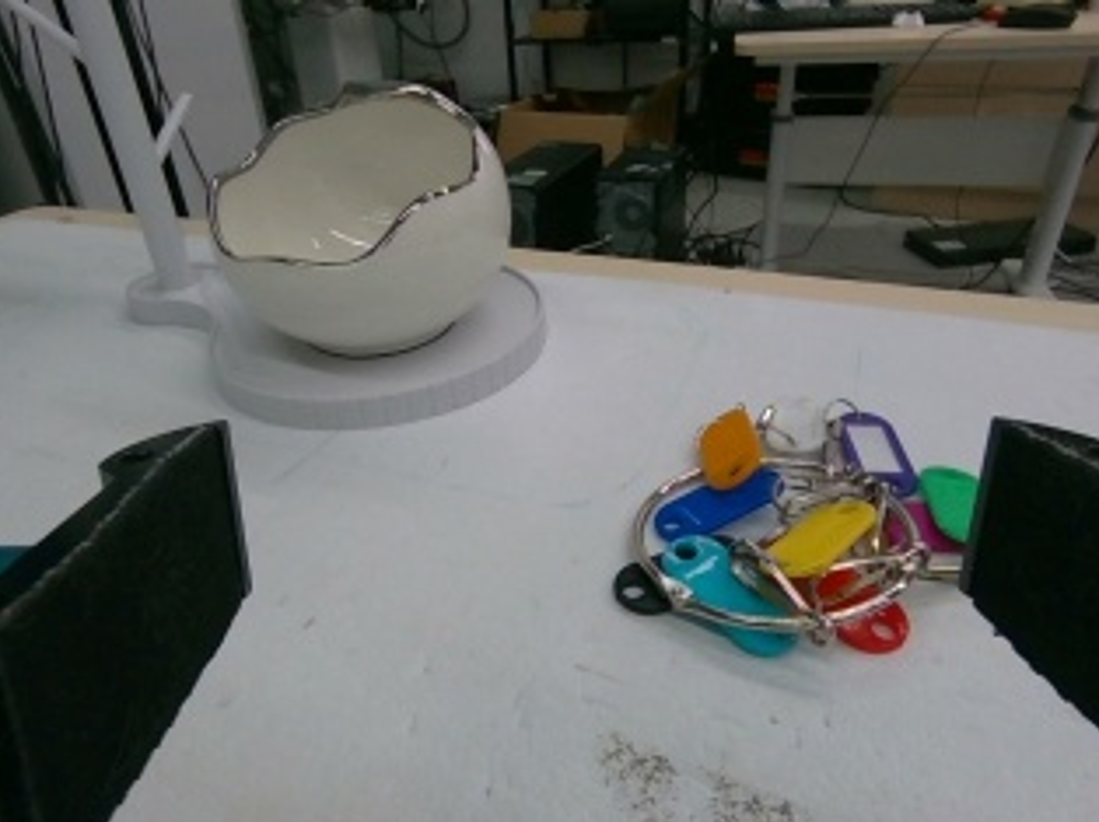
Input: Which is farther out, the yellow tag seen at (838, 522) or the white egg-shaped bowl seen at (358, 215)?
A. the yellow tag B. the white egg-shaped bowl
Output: B.
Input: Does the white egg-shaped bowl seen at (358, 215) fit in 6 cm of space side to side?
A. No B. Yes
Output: A.
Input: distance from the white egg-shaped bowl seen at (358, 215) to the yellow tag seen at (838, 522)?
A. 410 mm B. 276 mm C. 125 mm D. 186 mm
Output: B.
